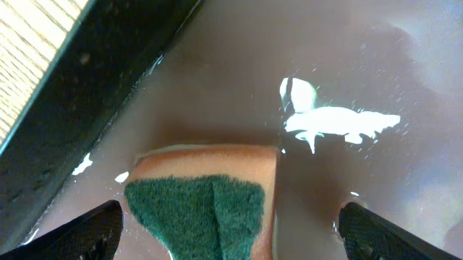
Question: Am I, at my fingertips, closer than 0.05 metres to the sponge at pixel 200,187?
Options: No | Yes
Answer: Yes

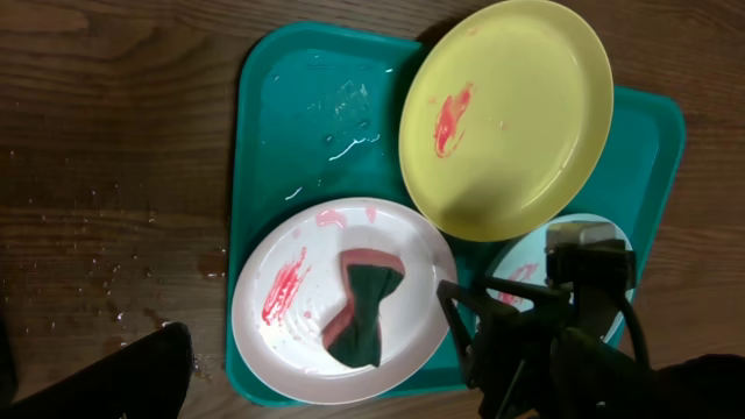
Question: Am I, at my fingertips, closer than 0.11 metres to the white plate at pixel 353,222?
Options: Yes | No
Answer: No

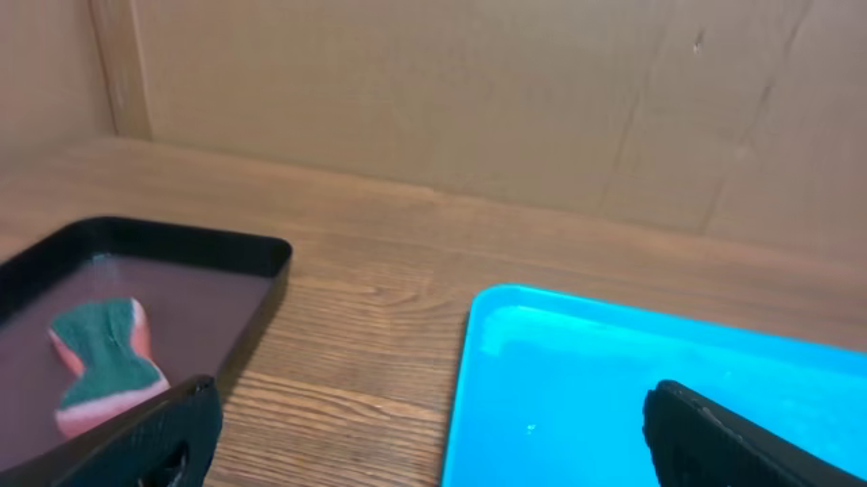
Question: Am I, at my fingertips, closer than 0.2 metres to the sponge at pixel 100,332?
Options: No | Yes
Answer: No

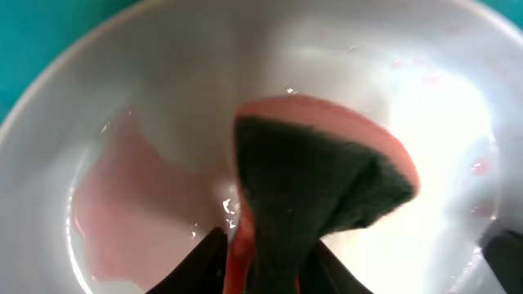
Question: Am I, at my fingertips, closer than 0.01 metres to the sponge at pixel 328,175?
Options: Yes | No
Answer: No

